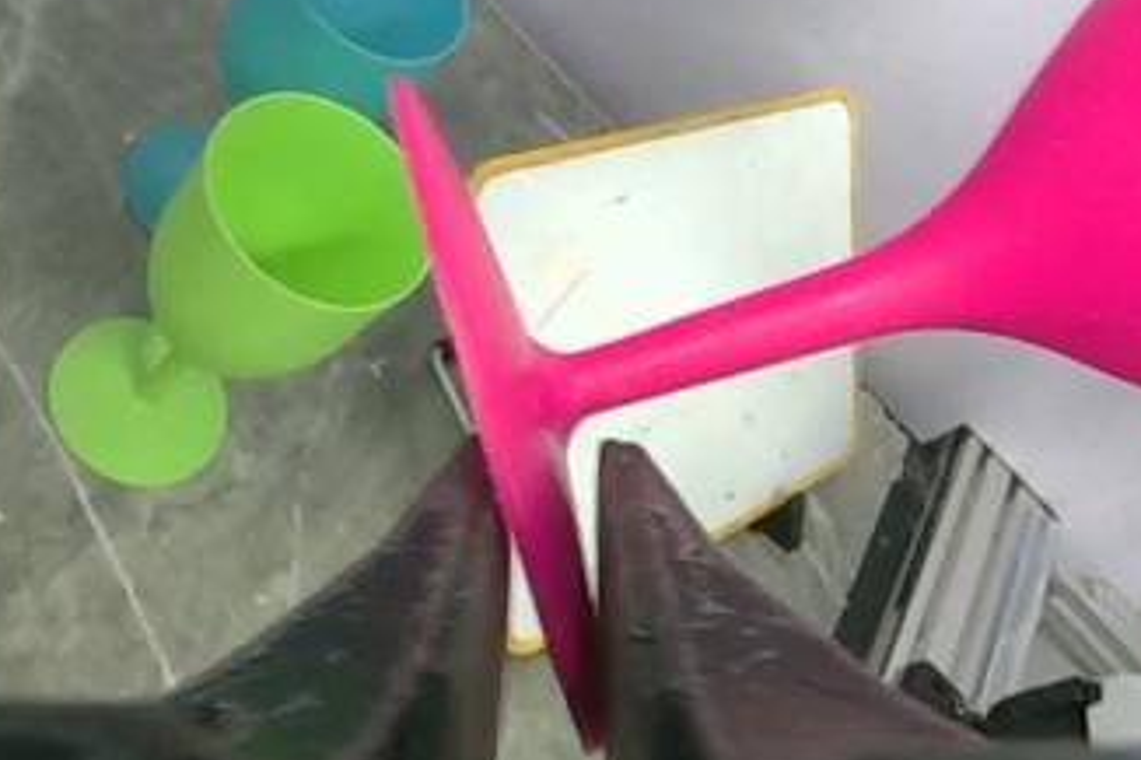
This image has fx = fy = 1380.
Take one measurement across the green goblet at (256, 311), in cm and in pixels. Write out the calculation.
Actual size ≈ 6.7 cm
Edges: (153, 241), (324, 358)
Size in pixels = √((324 - 153)² + (358 - 241)²) = 207 px
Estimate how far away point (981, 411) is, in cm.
89.2
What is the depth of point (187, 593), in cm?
53.5
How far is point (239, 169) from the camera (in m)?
0.480
